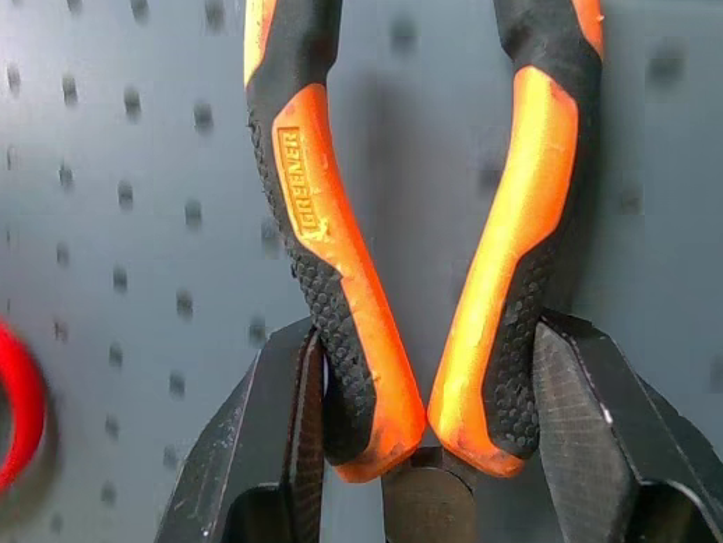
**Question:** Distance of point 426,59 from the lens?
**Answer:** 0.107 meters

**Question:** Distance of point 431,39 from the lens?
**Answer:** 0.106 meters

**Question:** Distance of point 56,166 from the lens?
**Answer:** 0.144 meters

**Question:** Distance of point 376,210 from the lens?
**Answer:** 0.115 meters

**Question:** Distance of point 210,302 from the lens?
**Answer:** 0.131 meters

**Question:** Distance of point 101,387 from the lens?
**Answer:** 0.150 meters

